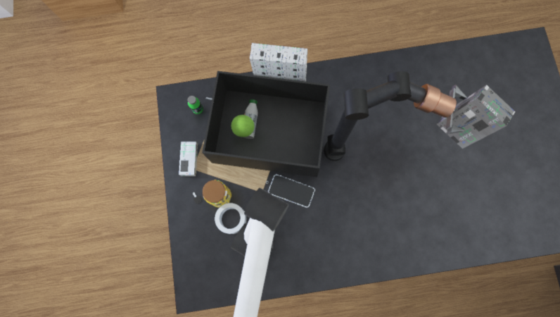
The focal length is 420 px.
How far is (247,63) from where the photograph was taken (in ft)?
8.077

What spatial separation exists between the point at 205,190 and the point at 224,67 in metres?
1.207

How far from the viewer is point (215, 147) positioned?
5.226 feet

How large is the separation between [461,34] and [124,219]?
7.147 ft

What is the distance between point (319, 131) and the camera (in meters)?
1.603

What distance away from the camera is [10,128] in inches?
95.69

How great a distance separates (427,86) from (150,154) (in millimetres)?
1661

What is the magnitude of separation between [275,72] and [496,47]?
35.56 inches

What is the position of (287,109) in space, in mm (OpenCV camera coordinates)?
(28, -189, 1626)

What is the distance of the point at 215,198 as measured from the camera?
1.436 meters

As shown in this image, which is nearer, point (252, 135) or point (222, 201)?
point (222, 201)

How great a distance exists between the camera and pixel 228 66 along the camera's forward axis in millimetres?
2463

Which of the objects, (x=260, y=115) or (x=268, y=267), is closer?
(x=268, y=267)

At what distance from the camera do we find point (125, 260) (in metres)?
2.244

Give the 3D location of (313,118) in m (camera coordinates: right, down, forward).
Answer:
(0.128, -0.152, 1.614)

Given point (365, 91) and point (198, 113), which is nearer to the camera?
point (365, 91)

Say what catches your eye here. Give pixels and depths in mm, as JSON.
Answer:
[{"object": "box", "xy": [188, 158], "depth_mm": 1573}, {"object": "bottle", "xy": [195, 105], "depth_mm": 1565}, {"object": "jar", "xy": [217, 193], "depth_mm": 1439}]

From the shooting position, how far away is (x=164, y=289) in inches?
86.81
